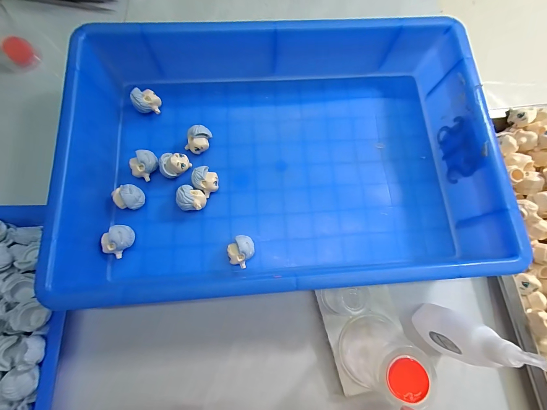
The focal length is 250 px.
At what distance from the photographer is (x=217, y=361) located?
22.4cm

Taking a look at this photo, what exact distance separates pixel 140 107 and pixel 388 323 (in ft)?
1.07

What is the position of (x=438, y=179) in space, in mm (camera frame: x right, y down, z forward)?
(179, -27, 263)

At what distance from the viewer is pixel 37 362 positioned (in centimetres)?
19.0

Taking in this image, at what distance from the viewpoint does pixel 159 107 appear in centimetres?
27.2

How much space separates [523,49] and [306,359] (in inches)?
22.98

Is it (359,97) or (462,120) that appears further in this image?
(359,97)

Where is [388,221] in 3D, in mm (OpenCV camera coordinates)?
(117, 17, 248)

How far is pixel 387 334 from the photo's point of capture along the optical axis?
0.22 metres

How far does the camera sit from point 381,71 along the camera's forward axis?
29.1 centimetres

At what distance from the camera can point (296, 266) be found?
0.24 meters

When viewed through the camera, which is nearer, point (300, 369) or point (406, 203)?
point (300, 369)

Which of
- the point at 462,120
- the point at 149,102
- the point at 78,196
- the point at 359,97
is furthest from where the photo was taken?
the point at 359,97

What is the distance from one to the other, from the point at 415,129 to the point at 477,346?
0.708ft

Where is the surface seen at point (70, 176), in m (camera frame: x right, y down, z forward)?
(-0.164, -0.023, 0.203)

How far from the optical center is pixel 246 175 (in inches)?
10.33

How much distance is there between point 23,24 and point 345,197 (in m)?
0.41

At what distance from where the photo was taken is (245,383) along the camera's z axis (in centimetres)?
21.9

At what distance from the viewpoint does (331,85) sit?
29.2 centimetres

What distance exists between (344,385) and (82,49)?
378mm

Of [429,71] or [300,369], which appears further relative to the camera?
[429,71]

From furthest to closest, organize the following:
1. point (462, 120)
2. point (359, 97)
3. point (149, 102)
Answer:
1. point (359, 97)
2. point (149, 102)
3. point (462, 120)

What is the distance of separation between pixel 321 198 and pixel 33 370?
0.28 meters
